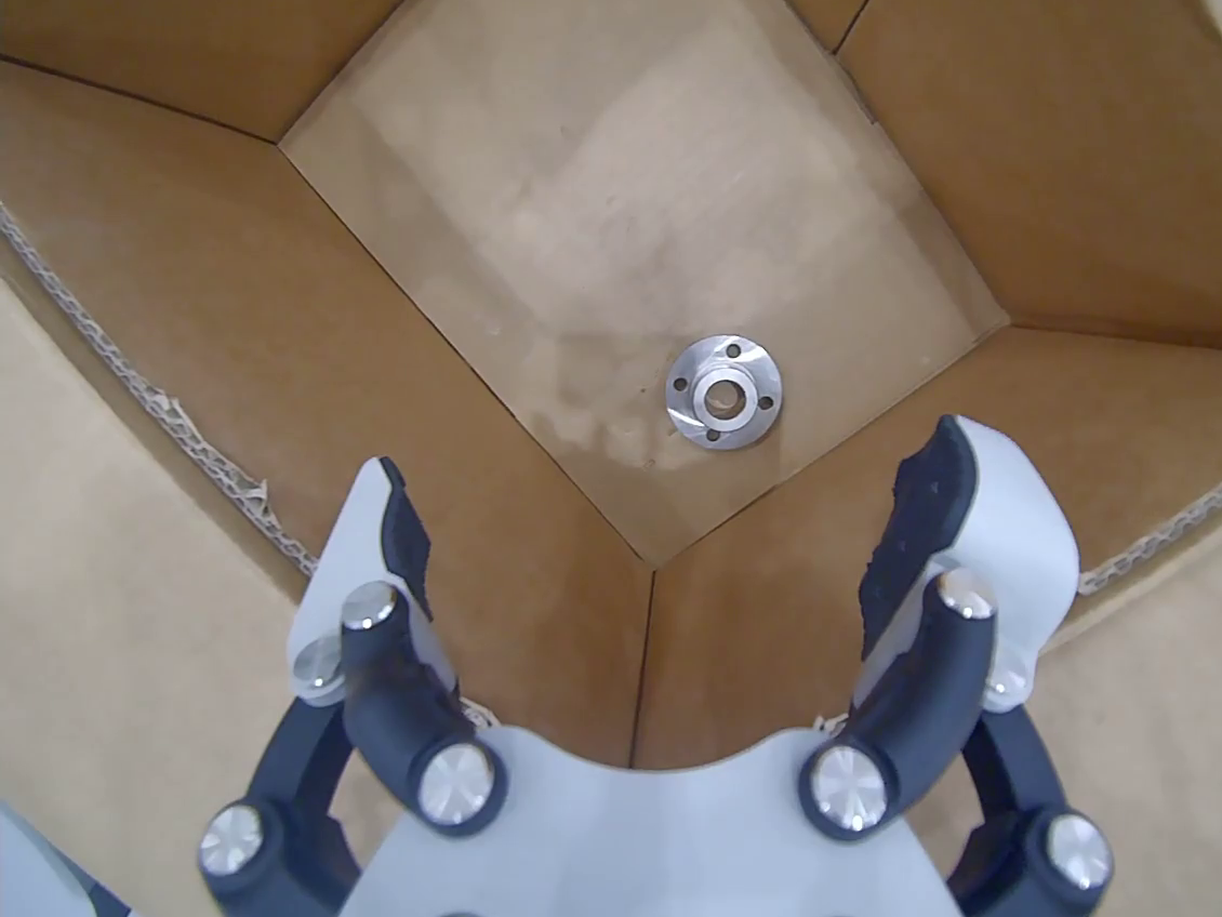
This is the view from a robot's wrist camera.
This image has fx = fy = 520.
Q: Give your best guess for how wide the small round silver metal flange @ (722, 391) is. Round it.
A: 2 inches
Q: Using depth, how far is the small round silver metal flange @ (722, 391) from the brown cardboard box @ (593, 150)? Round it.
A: 5 inches
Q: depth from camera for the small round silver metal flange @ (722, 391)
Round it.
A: 10 inches
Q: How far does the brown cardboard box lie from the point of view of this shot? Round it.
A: 9 inches
